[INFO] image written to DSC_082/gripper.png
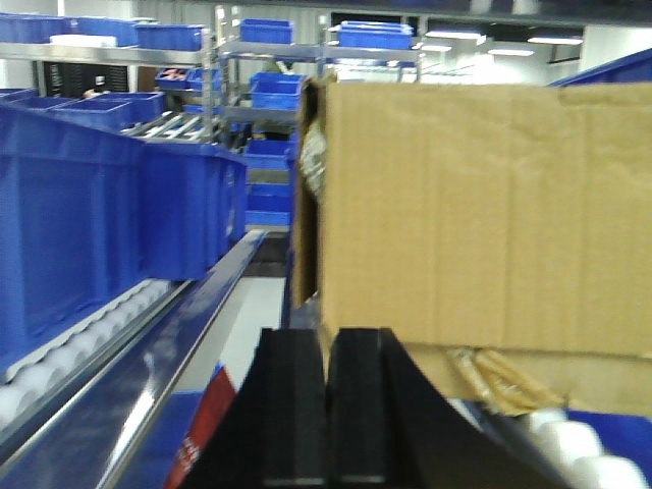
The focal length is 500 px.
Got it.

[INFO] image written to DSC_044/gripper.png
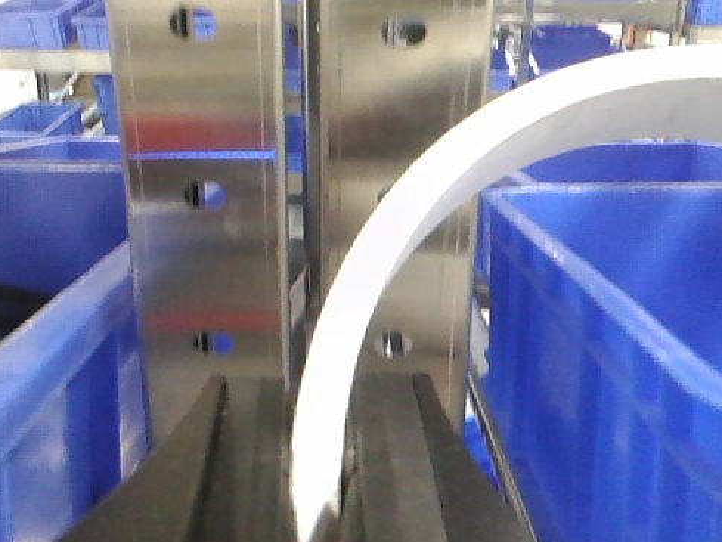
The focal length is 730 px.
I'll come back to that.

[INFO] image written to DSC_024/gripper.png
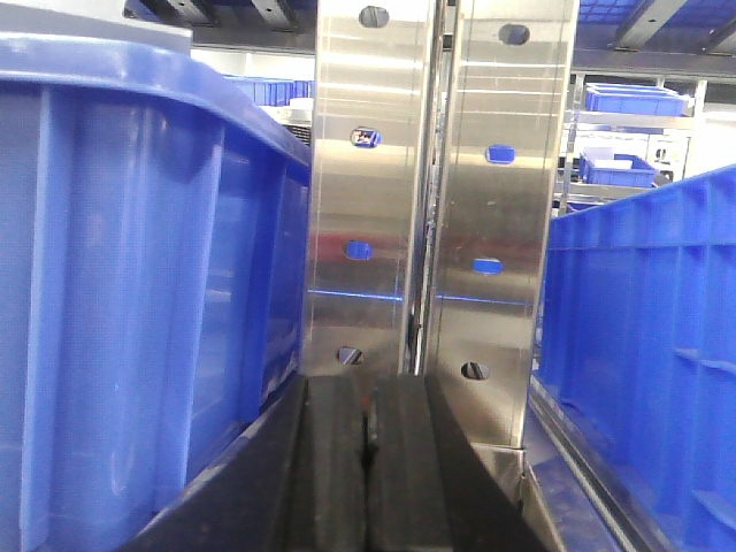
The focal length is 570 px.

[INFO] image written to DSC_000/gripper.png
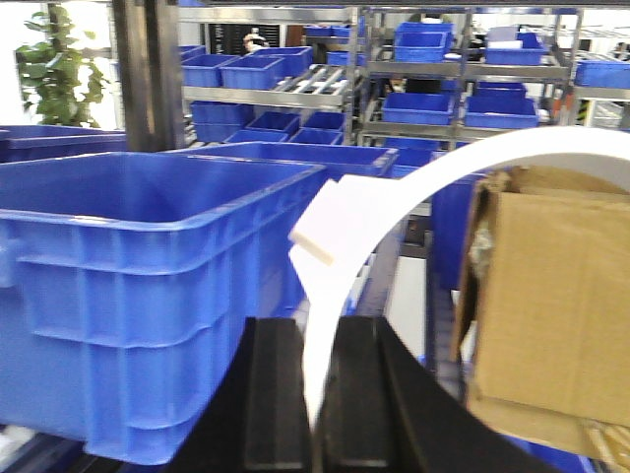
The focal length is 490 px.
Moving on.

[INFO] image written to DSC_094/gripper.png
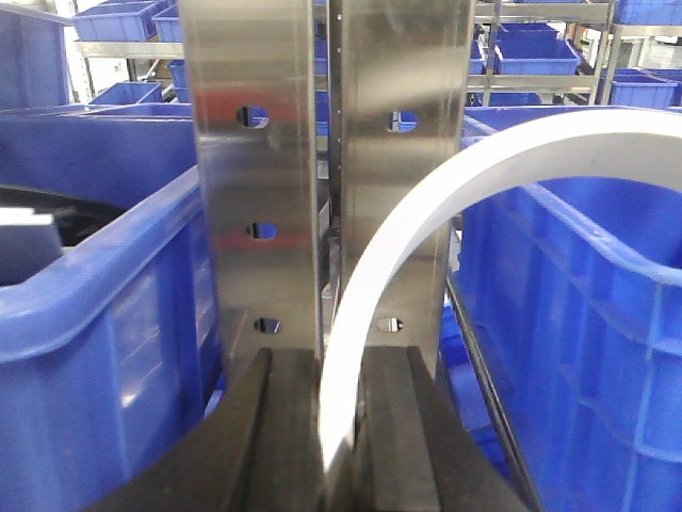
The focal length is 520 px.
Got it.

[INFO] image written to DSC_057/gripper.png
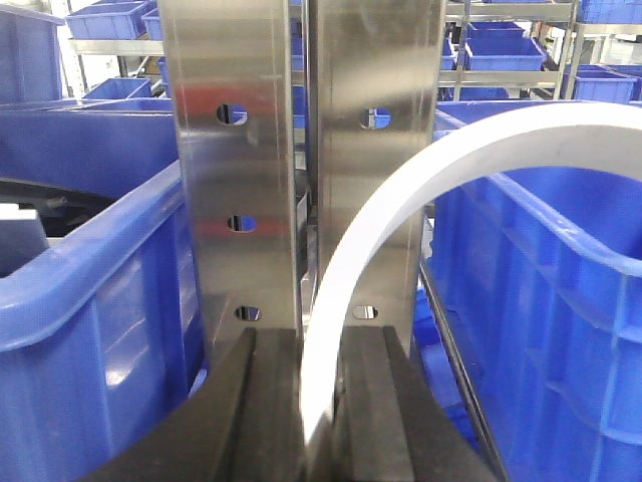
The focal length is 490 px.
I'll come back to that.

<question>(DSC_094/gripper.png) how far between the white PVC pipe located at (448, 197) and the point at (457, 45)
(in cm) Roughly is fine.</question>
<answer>10</answer>
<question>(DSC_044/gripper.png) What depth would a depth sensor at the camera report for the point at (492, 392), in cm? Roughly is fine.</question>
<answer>57</answer>
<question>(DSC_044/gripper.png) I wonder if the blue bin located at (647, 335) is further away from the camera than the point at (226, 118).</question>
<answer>yes</answer>
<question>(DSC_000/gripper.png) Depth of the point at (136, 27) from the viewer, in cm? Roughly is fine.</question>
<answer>88</answer>
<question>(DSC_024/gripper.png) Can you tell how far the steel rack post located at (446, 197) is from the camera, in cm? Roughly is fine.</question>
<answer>26</answer>
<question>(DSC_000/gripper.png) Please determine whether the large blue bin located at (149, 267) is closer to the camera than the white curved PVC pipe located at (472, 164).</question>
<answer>no</answer>
